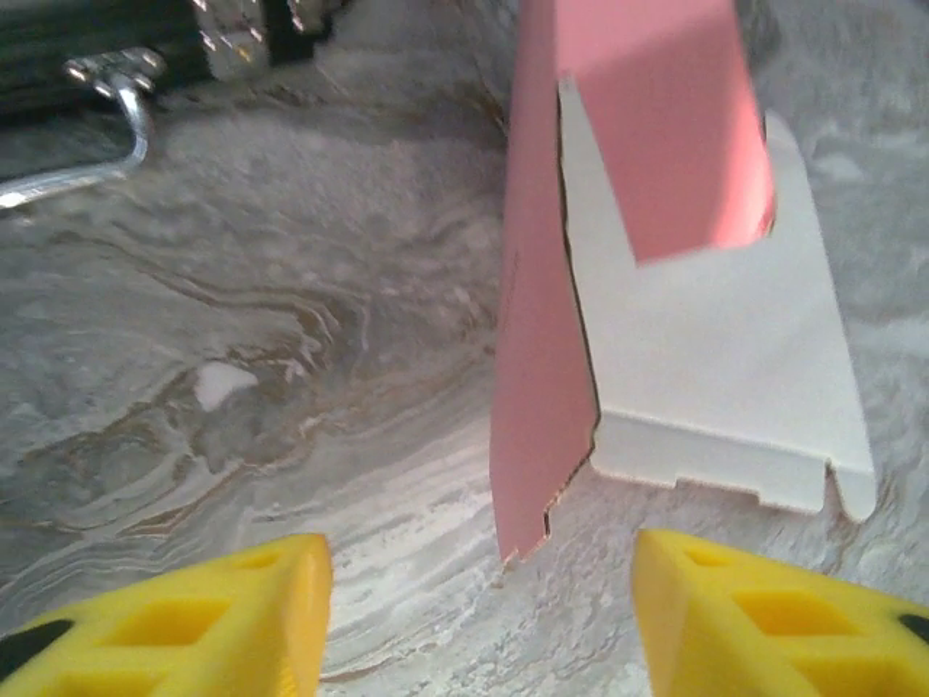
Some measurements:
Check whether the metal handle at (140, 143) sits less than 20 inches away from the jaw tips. yes
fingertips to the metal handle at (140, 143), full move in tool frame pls left: 5.6 inches, then up: 1.9 inches, then forward: 7.1 inches
